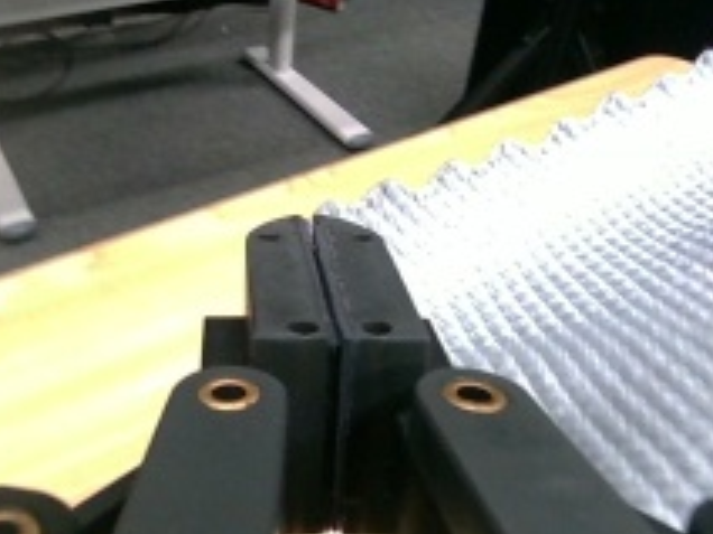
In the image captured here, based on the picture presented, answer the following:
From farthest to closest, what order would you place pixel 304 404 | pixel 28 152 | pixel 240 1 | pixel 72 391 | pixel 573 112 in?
pixel 240 1 > pixel 28 152 > pixel 573 112 > pixel 72 391 > pixel 304 404

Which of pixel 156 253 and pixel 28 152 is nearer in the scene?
pixel 156 253

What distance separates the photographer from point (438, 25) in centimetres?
213.6

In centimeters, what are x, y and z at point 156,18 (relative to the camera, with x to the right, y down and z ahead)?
(-55.3, -68.9, 193.4)

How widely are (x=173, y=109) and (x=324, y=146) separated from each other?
0.36 m

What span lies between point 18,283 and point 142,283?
0.191 ft

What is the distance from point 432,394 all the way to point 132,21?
204.6cm

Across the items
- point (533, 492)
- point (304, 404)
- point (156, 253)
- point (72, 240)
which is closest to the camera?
point (533, 492)

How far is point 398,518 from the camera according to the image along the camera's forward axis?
83 millimetres

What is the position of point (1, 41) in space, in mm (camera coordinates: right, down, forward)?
(-899, -574, 1717)

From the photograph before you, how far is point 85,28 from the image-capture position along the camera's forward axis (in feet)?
6.02

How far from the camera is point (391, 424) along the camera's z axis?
0.273ft

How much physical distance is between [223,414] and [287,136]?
156.9 cm

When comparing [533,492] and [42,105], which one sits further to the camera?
[42,105]

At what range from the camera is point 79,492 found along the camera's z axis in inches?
9.94

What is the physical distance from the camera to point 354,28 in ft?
6.73

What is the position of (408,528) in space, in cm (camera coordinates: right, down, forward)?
(0.5, 2.7, 7.9)

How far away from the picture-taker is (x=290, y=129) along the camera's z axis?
162.5 centimetres

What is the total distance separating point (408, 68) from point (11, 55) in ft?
3.33

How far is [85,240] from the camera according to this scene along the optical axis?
1.26m

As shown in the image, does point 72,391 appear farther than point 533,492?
Yes

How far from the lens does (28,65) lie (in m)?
1.69

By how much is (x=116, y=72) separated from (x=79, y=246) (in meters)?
0.65
